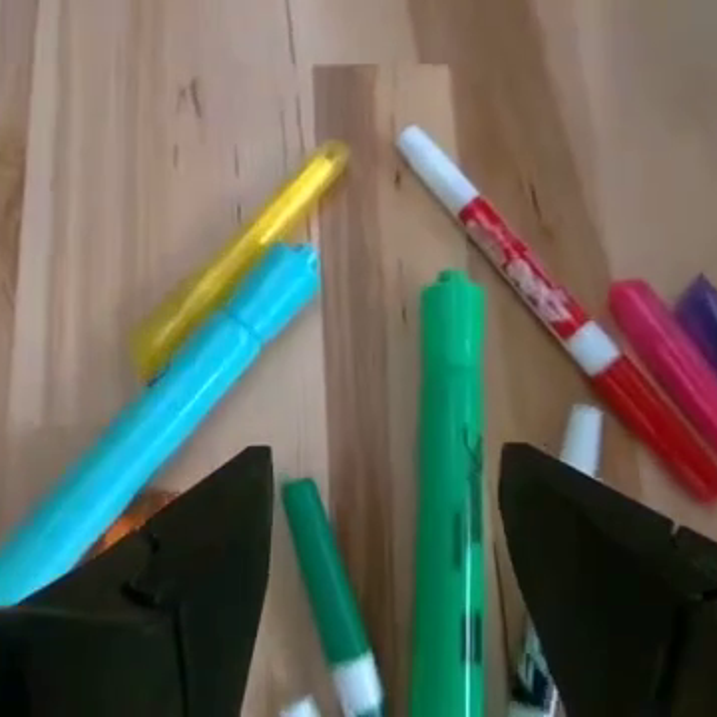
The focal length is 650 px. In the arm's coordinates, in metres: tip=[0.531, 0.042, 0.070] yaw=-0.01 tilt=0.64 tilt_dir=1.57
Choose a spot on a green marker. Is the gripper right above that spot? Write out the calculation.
Green marker: pixel (451, 478)
Going straight down, the gripper lands at: (373, 498)
Error right in the picture ≈ 0.019 m
Error up in the picture ≈ 0.004 m
Picture right, in the arm's axes = (cos(yaw), sin(yaw)) = (cos(-0.01), sin(-0.01)) = (1.000, -0.010)
Picture up, in the arm's axes = (-sin(yaw), cos(yaw)) = (0.010, 1.000)
Move = error right × picture right + error up × picture up = 0.019 × (1.000, -0.010) + 0.004 × (0.010, 1.000) = (0.019, 0.004) m
Target = tip + move = (0.531, 0.042) + (0.019, 0.004) = (0.550, 0.046) m
Distance to move = √(0.019² + 0.004²) = 0.019 m
Lined up (within 0.02 m)? 0.019 < 0.02, so yes
